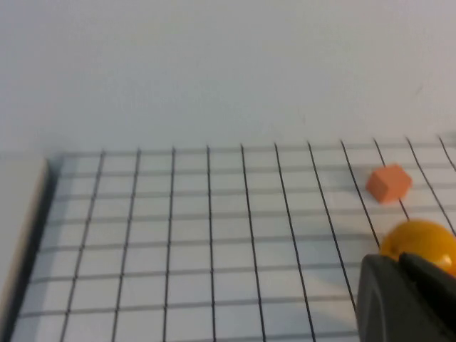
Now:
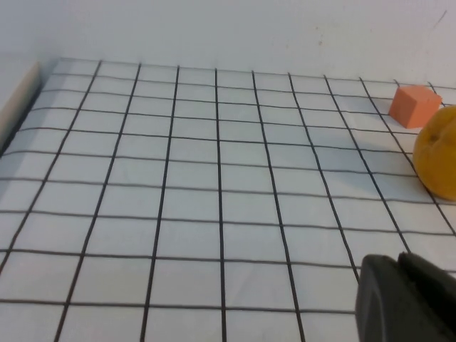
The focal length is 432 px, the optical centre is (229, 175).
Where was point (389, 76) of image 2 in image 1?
[369, 136]
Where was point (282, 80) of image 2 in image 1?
[269, 155]
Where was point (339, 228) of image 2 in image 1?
[313, 337]
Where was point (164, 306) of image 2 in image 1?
out of view
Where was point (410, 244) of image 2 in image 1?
out of view
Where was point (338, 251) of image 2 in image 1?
out of view
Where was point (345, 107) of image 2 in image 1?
[326, 184]
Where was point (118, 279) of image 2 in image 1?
out of view
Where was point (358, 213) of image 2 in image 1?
[331, 317]
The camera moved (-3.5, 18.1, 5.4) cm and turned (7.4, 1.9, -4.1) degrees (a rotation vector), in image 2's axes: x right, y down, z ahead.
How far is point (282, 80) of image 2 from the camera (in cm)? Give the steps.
In image 1: (269, 155)
Lens distortion: small
With the camera's turn undone = (269, 155) rotated by (-7.4, -1.9, 4.1) degrees = (254, 213)
Disparity in y = 213 − 80 = 133 px
Pixels from centre = 213 − 175 = 38 px
Depth = (focal length × move down − pixels from centre × move ahead) / disparity = (432 × 18.1 − 38 × 5.4) / 133 = (7819.2 − 205.2) / 133 = 7614 / 133 = 57.2 cm
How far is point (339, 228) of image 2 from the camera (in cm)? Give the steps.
In image 1: (313, 337)
Lens distortion: small
With the camera's turn undone = (313, 337) rotated by (-7.4, -1.9, 4.1) degrees = (288, 409)
Disparity in y = 409 − 228 = 181 px
Pixels from centre = 409 − 175 = 234 px
Depth = (focal length × move down − pixels from centre × move ahead) / disparity = (432 × 18.1 − 234 × 5.4) / 181 = (7819.2 − 1263.6) / 181 = 6555.6 / 181 = 36.2 cm
